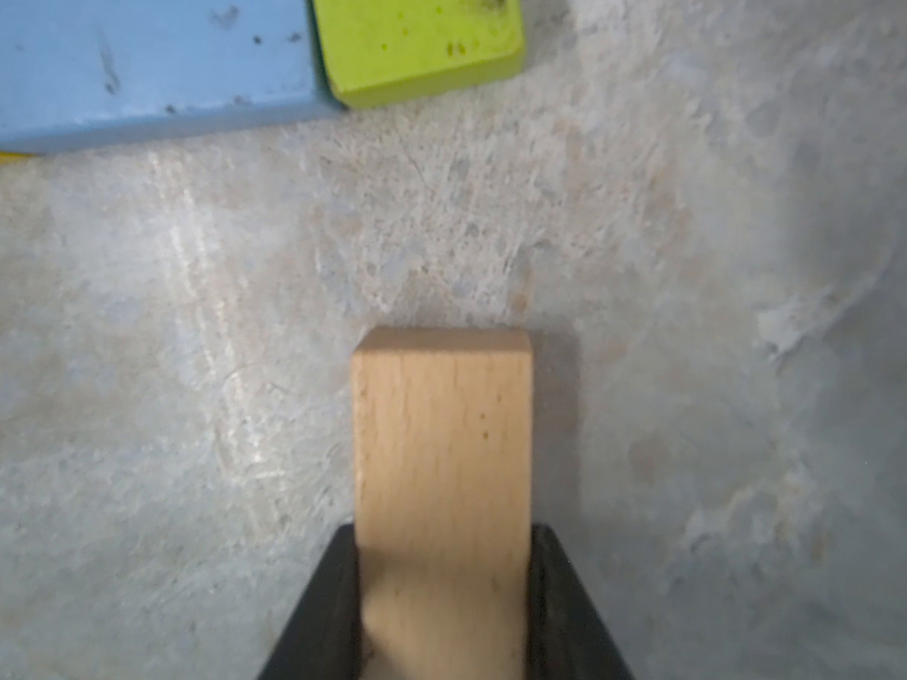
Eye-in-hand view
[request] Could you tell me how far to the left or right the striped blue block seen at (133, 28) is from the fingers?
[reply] Left: 5.1 centimetres.
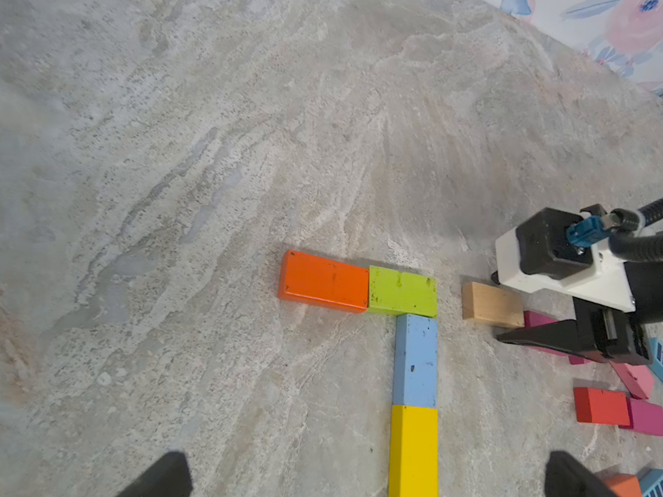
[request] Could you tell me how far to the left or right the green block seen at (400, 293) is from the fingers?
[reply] Right: 2.4 centimetres.
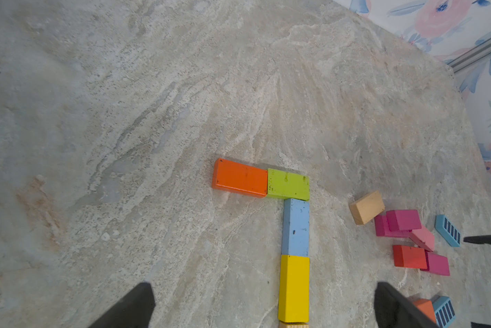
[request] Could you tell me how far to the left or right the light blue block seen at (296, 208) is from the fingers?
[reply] Right: 3.8 centimetres.
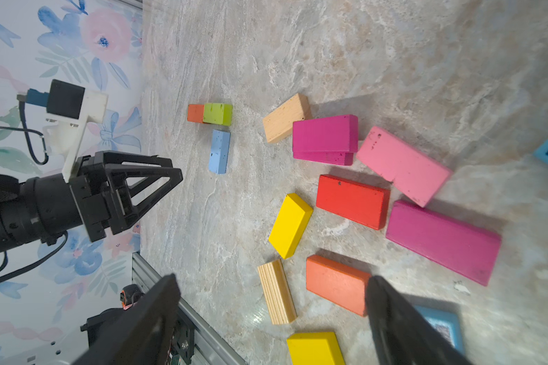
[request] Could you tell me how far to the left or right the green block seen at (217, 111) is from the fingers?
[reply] Left: 9.2 centimetres.
